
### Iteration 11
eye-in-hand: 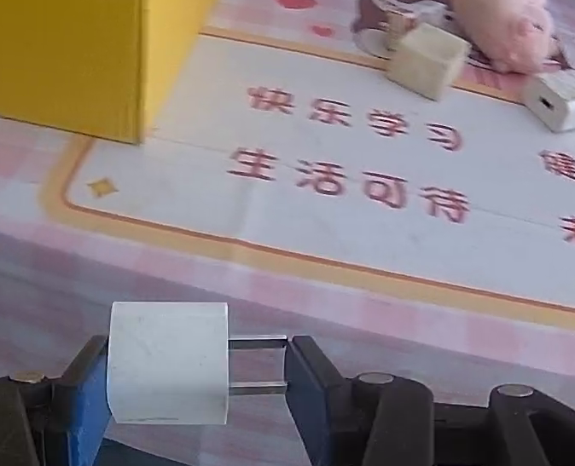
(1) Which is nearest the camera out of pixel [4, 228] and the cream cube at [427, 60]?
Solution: pixel [4, 228]
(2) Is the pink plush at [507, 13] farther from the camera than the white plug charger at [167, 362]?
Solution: yes

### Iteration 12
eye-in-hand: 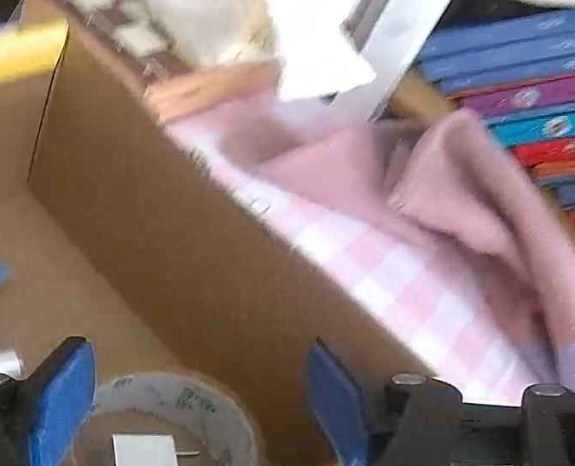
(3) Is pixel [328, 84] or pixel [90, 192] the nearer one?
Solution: pixel [90, 192]
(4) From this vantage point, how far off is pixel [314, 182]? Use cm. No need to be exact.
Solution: 45 centimetres
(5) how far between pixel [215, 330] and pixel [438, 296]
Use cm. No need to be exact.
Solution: 22 centimetres

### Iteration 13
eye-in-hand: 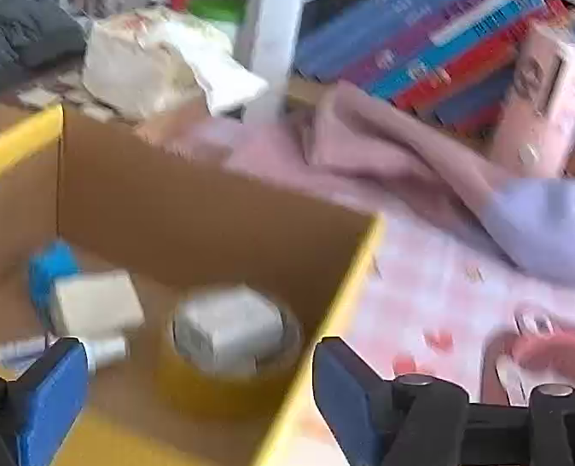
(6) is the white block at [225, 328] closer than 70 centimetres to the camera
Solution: yes
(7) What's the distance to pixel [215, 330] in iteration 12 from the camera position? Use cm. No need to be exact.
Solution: 29 centimetres
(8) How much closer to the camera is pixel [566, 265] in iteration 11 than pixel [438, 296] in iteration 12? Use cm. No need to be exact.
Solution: 13 centimetres

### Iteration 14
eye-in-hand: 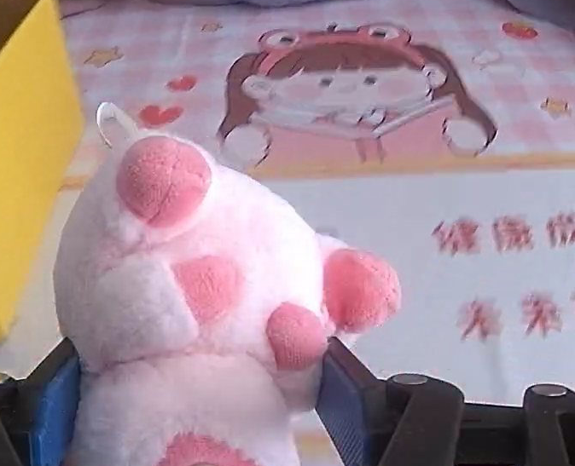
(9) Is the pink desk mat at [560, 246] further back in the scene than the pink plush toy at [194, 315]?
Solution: yes
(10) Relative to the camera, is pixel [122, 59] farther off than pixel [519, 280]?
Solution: yes
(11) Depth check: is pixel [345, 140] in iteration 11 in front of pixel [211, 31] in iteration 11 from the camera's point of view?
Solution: yes
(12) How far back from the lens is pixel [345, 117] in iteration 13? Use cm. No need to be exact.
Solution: 63 centimetres
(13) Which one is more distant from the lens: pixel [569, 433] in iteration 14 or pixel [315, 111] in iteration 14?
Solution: pixel [315, 111] in iteration 14
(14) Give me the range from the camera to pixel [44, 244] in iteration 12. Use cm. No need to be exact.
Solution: 34 centimetres
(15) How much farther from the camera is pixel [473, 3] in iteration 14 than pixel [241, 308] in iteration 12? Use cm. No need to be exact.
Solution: 34 centimetres
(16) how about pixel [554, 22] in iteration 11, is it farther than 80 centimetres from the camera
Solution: no
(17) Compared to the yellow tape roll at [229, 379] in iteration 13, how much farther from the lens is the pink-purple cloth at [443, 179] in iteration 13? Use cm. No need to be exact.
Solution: 25 centimetres
